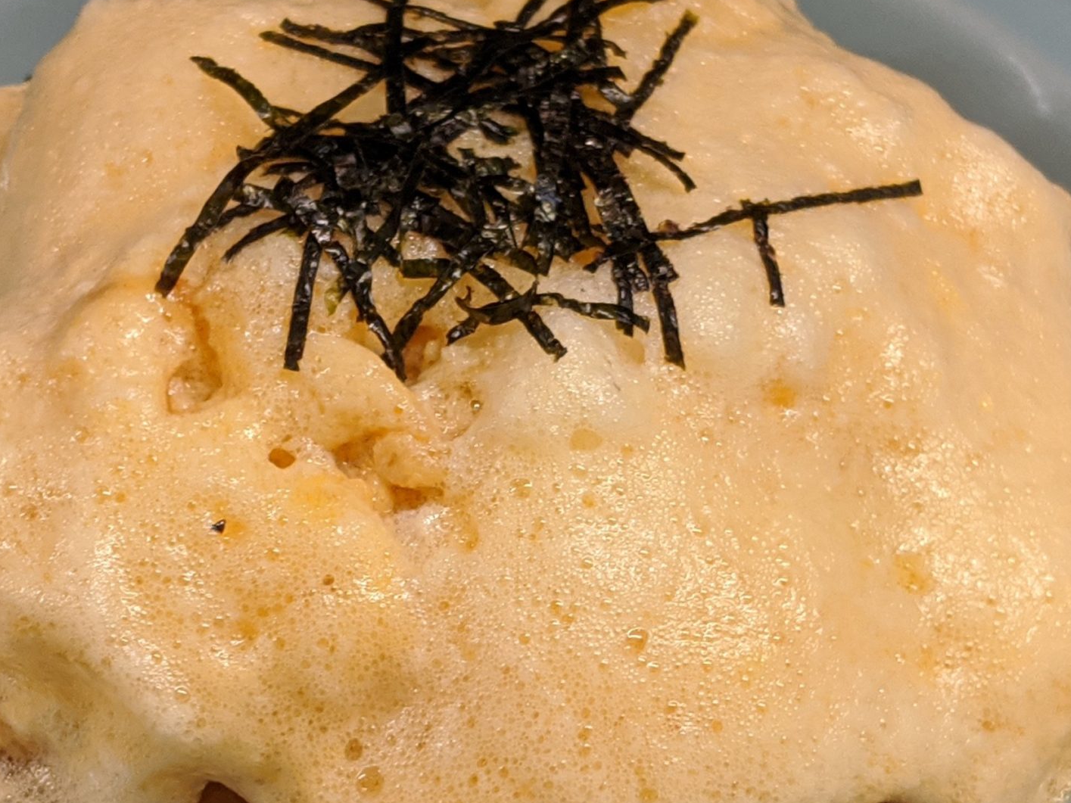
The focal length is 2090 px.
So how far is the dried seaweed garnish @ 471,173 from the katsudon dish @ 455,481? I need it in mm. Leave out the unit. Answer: 38
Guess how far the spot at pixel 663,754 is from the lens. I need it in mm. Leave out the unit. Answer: 231
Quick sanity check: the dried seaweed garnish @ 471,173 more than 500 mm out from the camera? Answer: no
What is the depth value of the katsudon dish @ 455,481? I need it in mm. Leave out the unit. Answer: 236
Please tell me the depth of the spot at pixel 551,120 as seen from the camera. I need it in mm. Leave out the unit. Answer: 252
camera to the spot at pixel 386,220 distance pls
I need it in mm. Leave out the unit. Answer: 244
